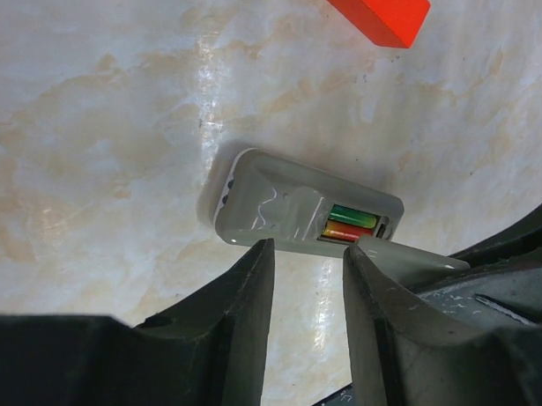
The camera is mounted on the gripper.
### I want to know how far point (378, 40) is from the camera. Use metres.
0.203

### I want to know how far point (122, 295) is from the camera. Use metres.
0.191

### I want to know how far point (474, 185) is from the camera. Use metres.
0.327

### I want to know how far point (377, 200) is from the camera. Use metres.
0.233

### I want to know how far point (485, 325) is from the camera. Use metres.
0.175

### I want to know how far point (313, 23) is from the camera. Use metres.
0.188

